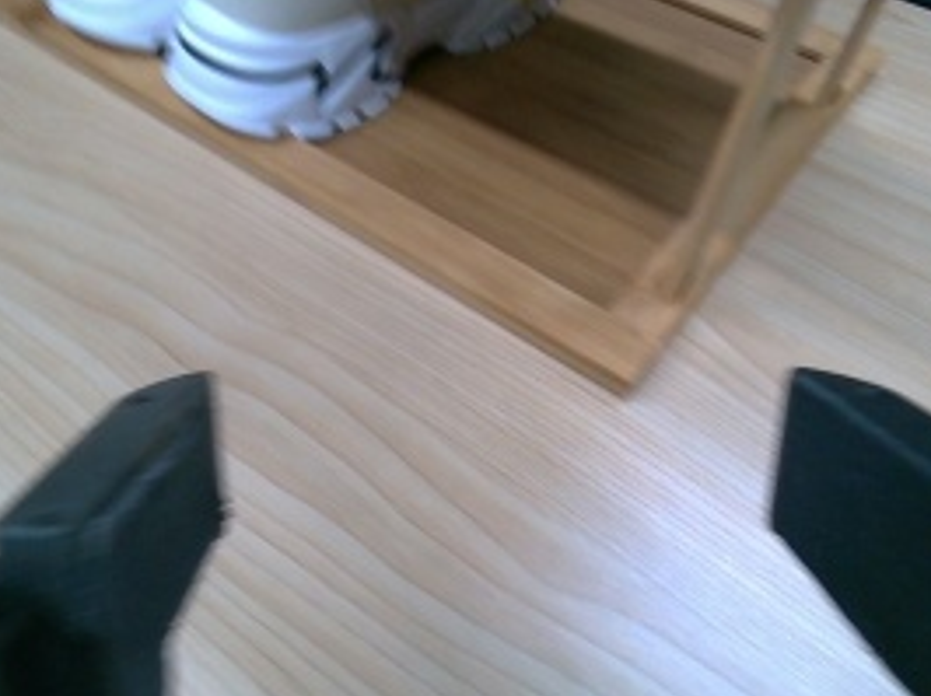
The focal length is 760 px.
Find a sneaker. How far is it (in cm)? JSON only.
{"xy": [306, 19], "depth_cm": 27.5}
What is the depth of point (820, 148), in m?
0.309
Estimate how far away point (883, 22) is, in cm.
36.1
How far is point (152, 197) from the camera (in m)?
0.292
